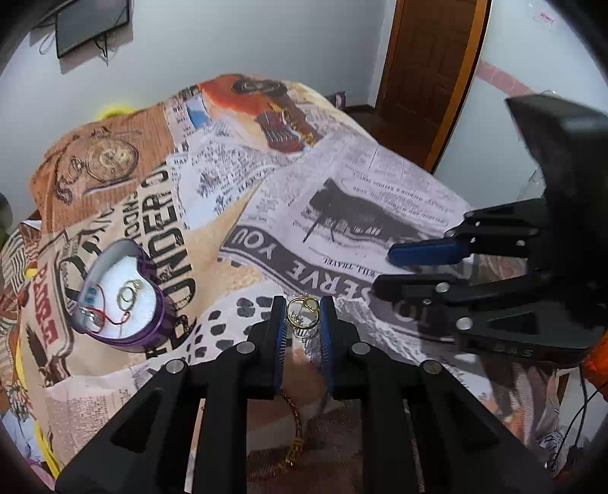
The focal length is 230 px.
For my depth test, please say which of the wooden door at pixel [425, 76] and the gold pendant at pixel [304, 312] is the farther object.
The wooden door

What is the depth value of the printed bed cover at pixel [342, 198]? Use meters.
0.246 m

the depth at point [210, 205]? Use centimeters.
24.0 cm

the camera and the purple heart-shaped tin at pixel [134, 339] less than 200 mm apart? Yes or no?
Yes

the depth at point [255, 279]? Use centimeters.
15.7 cm

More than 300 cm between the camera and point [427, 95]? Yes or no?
No

